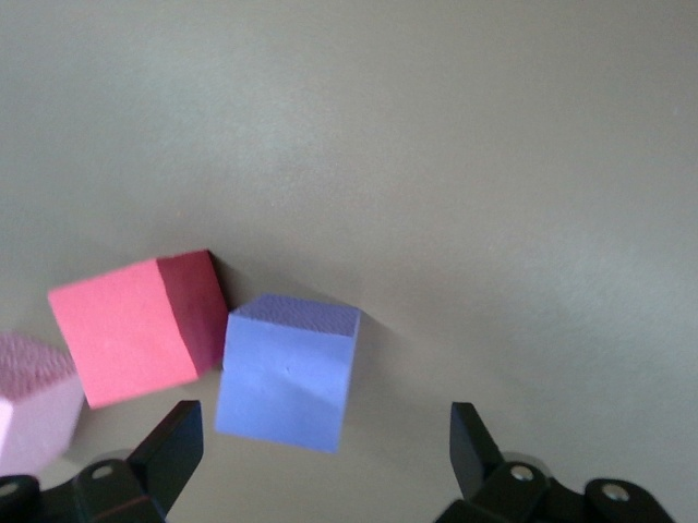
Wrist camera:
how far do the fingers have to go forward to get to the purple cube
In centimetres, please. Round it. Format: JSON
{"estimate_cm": 4}
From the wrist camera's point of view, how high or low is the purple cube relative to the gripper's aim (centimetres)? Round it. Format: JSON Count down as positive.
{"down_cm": -1}
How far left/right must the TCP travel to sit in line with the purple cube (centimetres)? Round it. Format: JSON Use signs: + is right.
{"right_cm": -2}
